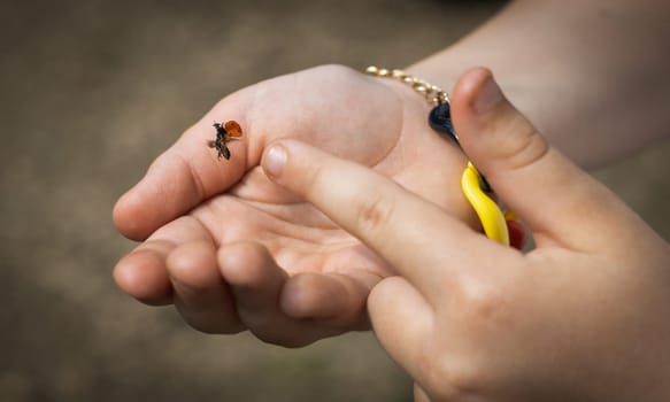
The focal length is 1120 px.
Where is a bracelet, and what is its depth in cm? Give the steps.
Pixel: (471, 176)
Endpoints: (400, 70), (517, 247)
Size in the image = √((517 - 400)² + (247 - 70)²) = 212 px
True size ≈ 4.9 cm
Depth = focal length × true size / size in the image = 1120 × 4.9 / 212 = 25.9 cm
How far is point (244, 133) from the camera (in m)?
0.268
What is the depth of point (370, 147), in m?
0.276
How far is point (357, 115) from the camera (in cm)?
27.7
